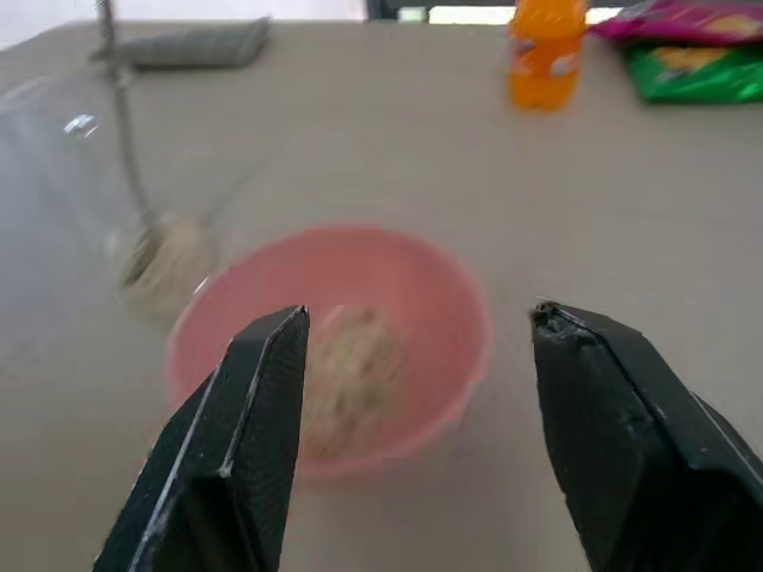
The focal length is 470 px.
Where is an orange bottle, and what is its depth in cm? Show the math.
Location: (546, 26)
Edge pixels: (511, 53), (580, 55)
Span in the image = √((580 - 511)² + (55 - 53)²) = 69 px
Actual span ≈ 6.0 cm
Depth = focal length · actual span / span in the image = 470 · 6.0 / 69 = 40.9 cm
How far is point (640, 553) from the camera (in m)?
0.06
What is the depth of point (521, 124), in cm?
43.1
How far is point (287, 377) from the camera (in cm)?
8.4
